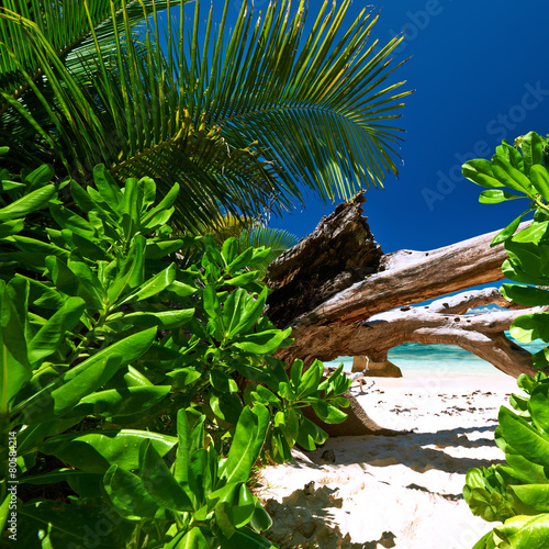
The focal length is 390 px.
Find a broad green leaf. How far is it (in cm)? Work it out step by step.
Pixel: (104, 448)
Edge pixels: (40, 450), (175, 444)
Span in the image = √((175 − 40)² + (450 − 444)²) = 135 px
Actual span ≈ 16.0 cm
Distance from the camera = focal length × actual span ÷ span in the image = 390 × 16.0 ÷ 135 = 46.2 cm
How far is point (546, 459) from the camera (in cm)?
45.4
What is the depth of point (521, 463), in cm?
46.5
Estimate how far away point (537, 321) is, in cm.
53.5
